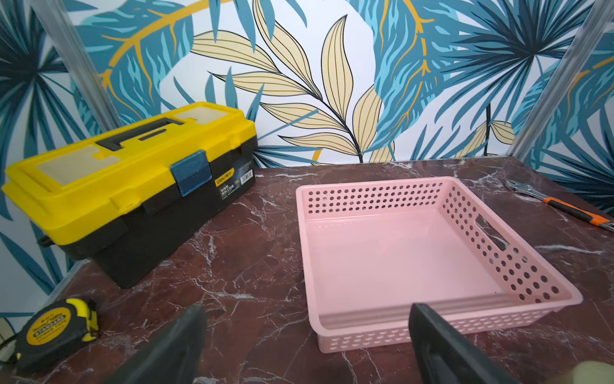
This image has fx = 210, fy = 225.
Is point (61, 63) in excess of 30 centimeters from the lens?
yes

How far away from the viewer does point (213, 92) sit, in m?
~0.537 meters

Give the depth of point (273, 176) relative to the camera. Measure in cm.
~60.3 centimeters

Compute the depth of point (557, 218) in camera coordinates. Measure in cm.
~48.4 centimeters

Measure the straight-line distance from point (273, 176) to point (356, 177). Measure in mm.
~232 millimeters

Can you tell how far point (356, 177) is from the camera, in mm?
~603 millimeters

